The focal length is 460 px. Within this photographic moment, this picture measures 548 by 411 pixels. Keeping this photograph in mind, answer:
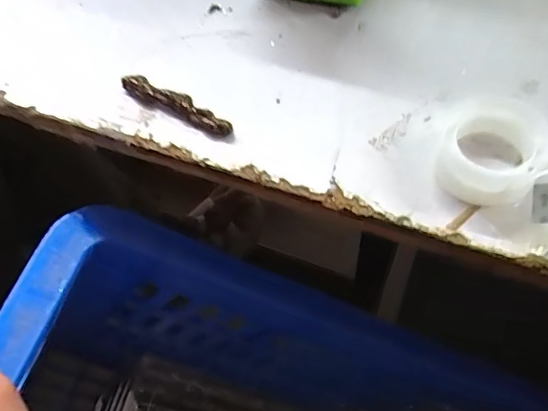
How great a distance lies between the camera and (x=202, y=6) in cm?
22.4

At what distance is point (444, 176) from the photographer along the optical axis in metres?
0.152

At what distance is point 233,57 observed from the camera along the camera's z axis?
207 mm

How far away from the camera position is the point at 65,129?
0.196 meters

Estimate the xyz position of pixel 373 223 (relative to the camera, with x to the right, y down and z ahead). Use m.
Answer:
(0.035, 0.006, 0.160)

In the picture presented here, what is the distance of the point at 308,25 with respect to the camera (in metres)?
0.211

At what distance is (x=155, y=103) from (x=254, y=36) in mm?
56

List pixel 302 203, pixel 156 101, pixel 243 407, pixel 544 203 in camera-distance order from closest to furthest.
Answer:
pixel 544 203 → pixel 302 203 → pixel 156 101 → pixel 243 407

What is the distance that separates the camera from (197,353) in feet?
1.293

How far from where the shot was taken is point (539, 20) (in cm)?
19.4

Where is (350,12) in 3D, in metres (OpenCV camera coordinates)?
(0.035, -0.089, 0.210)

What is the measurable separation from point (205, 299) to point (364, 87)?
6.03 inches

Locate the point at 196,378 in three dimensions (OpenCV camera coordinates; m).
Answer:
(-0.070, 0.159, 0.429)

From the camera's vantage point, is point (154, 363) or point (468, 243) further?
point (154, 363)

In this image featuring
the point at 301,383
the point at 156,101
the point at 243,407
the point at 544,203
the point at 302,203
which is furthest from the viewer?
the point at 243,407

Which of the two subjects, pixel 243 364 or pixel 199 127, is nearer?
pixel 199 127

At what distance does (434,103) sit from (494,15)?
0.203 feet

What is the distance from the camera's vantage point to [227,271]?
0.244 m

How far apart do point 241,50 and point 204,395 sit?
0.334m

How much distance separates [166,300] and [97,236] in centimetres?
8.0

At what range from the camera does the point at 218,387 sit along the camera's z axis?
0.433 m

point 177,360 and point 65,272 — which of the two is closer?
point 65,272

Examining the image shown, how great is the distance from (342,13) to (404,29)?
0.030 metres
